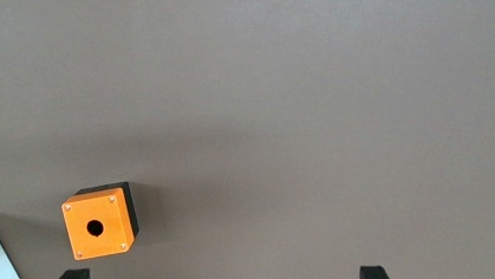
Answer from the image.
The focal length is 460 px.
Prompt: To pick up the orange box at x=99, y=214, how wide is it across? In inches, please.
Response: ~3.4 in

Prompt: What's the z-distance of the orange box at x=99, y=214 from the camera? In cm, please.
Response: ~58.2 cm

